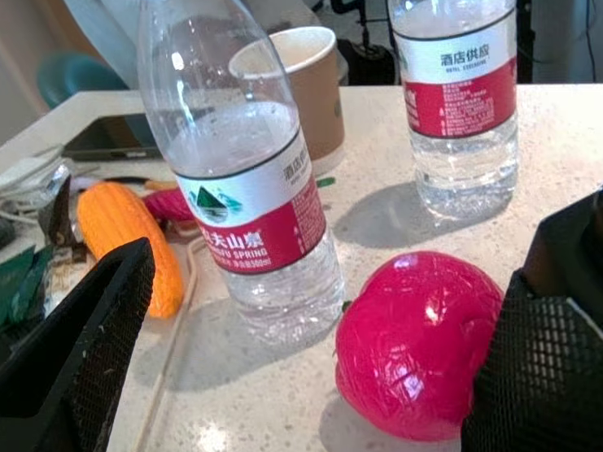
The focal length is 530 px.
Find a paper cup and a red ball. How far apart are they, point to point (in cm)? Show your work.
Paper cup: at (309, 81), depth ≈ 37.0 cm
Red ball: at (417, 341), depth ≈ 20.2 cm
Gap in the image plane ≈ 16.9 cm
Depth gap = 37.0 - 20.2 = 16.8 cm
Total distance = √(gap in the image plane² + depth gap²) = √(16.9² + 16.8²) = 23.8 cm
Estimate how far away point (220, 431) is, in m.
0.272
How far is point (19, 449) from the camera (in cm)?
7.4
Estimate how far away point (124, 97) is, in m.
0.680
